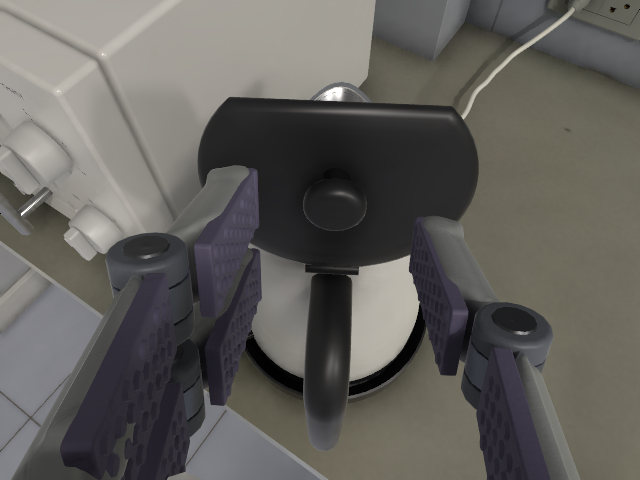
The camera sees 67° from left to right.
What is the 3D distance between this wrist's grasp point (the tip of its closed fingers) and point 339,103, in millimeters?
71

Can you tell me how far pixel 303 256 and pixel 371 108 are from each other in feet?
0.298

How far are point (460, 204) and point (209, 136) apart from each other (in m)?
0.107

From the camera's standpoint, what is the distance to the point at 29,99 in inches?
11.01

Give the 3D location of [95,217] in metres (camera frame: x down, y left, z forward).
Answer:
(-0.018, 0.180, 0.390)

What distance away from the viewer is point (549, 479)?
6.6 centimetres

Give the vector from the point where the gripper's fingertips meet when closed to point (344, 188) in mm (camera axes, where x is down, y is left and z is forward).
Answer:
(-27, -5, 43)

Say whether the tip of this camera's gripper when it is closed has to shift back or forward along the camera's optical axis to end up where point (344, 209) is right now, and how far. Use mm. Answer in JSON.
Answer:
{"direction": "forward", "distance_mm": 47}

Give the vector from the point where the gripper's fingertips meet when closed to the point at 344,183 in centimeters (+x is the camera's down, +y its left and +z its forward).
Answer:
(-2.9, -0.5, 4.4)

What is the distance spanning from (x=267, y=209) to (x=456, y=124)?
0.085 meters

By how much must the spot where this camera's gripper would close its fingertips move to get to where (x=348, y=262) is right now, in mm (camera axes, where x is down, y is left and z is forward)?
(3, -10, 112)

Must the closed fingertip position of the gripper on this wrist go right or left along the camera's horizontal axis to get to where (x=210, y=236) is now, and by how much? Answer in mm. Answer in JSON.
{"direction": "left", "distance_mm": 26}

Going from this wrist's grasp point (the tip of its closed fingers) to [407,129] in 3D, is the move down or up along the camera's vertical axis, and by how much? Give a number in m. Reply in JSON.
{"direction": "up", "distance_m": 0.048}

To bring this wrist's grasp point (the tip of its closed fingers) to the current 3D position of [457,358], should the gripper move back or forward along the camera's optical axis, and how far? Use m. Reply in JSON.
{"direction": "back", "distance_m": 0.026}

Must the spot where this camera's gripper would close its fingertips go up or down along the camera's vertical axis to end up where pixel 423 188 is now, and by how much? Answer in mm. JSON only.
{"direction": "up", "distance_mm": 29}

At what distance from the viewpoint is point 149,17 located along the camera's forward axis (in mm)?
277

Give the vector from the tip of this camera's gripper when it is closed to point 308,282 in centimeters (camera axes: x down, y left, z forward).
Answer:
(1.6, 1.1, 14.7)

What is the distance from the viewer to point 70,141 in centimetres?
29.6

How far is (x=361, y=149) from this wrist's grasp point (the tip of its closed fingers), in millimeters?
67

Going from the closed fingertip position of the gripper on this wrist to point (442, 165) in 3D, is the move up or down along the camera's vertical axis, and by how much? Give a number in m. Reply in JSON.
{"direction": "up", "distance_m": 0.037}
